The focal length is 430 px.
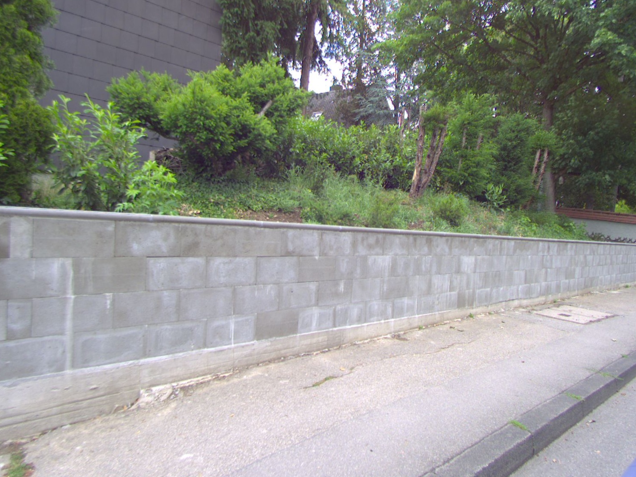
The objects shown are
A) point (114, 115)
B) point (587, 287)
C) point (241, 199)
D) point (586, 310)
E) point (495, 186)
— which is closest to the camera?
point (114, 115)

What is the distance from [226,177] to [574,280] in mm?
7654

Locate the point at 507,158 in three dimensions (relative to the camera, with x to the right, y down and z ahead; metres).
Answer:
(5.61, -2.29, 12.70)

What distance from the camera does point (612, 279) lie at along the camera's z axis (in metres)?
11.0

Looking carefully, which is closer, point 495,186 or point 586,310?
point 586,310

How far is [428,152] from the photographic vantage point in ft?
31.7

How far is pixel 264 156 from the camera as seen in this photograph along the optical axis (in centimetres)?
795

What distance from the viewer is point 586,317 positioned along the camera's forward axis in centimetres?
690

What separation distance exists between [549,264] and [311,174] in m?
4.94

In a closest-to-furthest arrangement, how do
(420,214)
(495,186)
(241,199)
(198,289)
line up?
(198,289), (241,199), (420,214), (495,186)

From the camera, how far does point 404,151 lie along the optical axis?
431 inches

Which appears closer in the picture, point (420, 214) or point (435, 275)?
point (435, 275)

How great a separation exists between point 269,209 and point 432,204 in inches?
169

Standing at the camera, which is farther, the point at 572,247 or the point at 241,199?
the point at 572,247

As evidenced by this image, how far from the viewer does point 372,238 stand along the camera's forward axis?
16.1 ft

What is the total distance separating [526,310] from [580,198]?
21750 millimetres

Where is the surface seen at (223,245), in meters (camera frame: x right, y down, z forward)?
(-0.81, 0.06, 3.64)

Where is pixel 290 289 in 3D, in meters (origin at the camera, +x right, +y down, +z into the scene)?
(-0.27, 0.47, 4.11)

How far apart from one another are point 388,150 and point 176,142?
624 cm

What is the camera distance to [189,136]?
18.3 ft

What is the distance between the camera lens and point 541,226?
11.9m

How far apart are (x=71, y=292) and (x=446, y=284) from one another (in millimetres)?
4626

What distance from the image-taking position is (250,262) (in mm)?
3839
